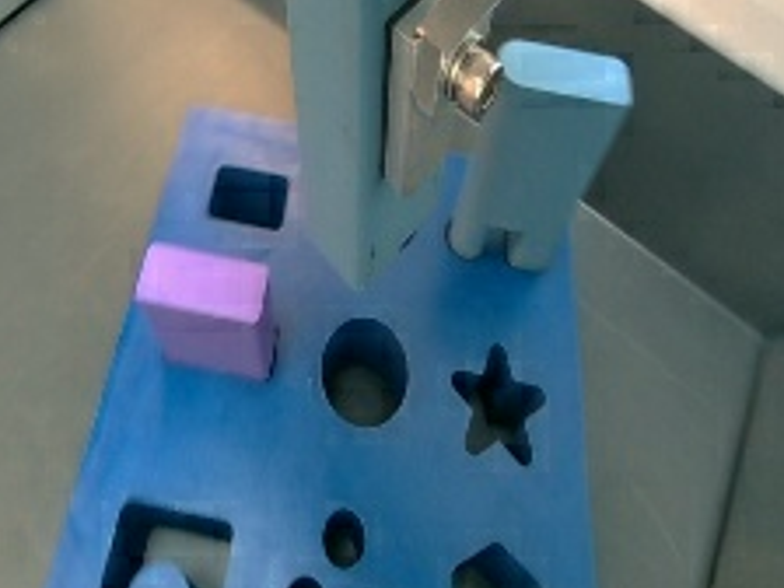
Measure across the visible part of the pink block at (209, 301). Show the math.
Physical size ~ 5.0 cm
Endpoints: (195, 366), (219, 257)
Apparent size = sqrt((219 - 195)**2 + (366 - 257)**2) = 112 px
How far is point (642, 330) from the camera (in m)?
0.34
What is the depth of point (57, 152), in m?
0.37
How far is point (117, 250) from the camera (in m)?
0.34
